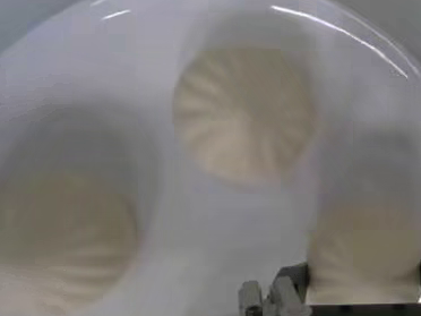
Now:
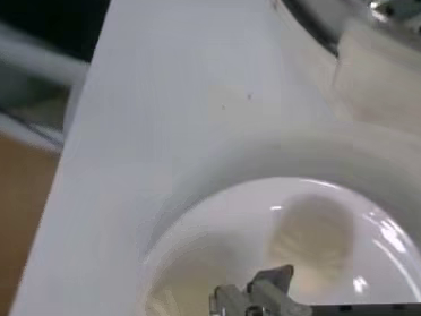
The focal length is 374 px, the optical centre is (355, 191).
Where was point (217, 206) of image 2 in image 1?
[58, 47]
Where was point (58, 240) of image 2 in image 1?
out of view
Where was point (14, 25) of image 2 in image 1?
out of view
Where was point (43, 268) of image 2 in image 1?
out of view
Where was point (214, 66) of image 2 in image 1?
out of view
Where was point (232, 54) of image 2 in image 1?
out of view
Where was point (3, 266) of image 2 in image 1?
out of view
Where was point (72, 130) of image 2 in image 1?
out of view
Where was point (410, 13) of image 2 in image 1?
out of view
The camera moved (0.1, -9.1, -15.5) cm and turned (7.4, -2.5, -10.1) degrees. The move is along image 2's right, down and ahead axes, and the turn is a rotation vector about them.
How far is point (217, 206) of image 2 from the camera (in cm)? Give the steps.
Same point in image 1: (58, 47)
Lens distortion: too large to triangulate
Depth ≈ 36.6 cm
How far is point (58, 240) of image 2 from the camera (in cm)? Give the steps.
Same point in image 1: out of view, so can't triangulate
Depth ≈ 36.9 cm
